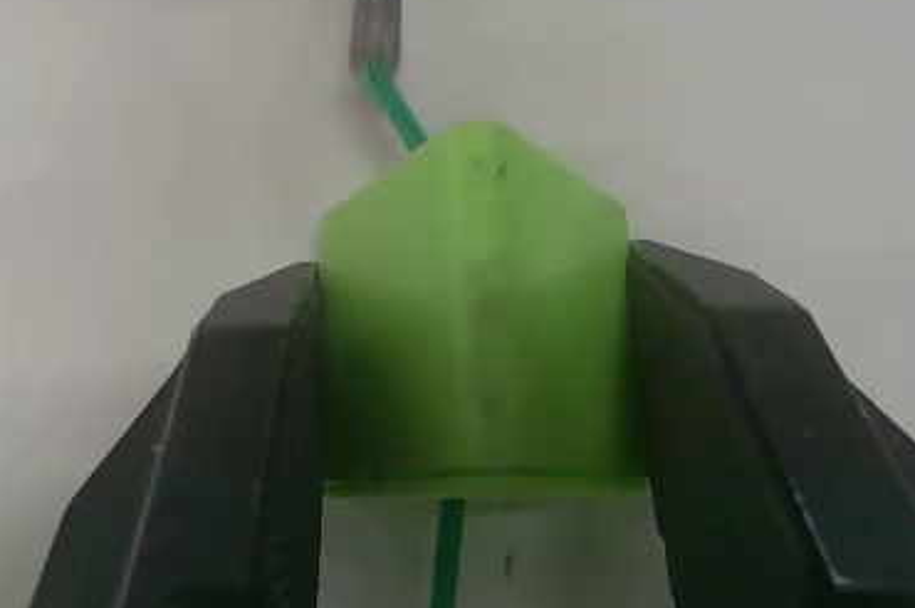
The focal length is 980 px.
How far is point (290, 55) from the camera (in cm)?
11.5
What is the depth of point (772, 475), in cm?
6.2
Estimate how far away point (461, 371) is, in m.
0.08
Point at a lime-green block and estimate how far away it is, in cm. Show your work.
Position in the image: (473, 307)
Edges: (468, 125), (487, 497)
Span in the image = √((487 − 468)² + (497 − 125)²) = 372 px
Actual span ≈ 3.3 cm
Depth = focal length × actual span / span in the image = 980 × 3.3 / 372 = 8.7 cm
